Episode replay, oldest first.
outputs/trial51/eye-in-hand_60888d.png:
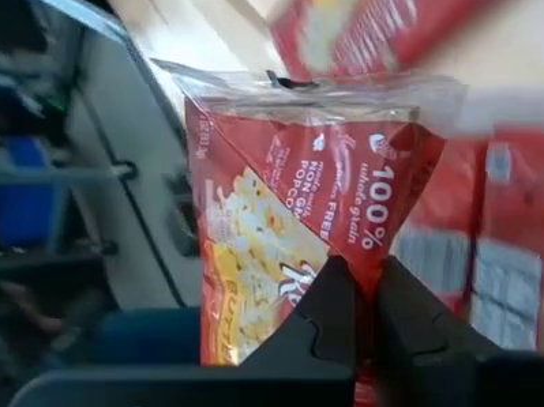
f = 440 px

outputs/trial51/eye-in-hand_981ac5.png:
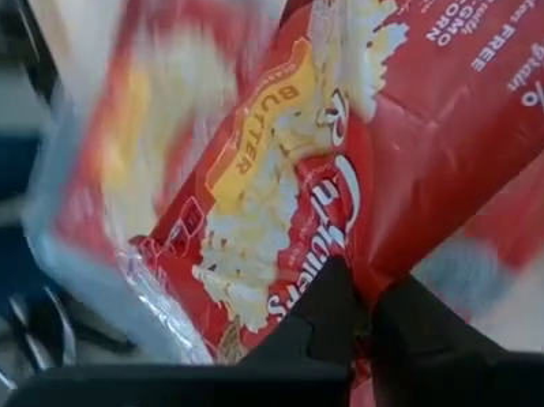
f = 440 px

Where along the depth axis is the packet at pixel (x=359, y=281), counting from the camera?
90 millimeters.
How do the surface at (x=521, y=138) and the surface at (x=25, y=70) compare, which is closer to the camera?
The surface at (x=521, y=138).
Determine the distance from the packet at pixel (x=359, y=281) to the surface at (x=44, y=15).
345 millimeters.
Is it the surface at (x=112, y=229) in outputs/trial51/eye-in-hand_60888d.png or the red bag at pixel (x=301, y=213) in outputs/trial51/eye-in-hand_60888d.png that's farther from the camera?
The surface at (x=112, y=229) in outputs/trial51/eye-in-hand_60888d.png.
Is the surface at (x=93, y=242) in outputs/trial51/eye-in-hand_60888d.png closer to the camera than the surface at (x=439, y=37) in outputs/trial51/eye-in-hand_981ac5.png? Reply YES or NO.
NO.
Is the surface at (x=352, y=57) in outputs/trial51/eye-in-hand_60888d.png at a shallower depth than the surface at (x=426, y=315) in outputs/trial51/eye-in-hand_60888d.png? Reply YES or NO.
NO.
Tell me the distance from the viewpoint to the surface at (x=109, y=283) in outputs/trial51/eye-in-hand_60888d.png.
3058 millimeters.
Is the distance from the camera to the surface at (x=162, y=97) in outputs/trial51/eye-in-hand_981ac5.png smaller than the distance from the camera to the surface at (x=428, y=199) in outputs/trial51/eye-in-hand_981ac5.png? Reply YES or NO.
NO.
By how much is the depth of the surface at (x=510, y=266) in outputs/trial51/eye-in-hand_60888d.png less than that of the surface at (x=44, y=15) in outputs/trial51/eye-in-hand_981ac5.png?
156 millimeters.
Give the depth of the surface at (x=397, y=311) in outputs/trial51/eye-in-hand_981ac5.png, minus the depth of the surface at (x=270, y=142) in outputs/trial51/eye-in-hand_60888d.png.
-57 millimeters.
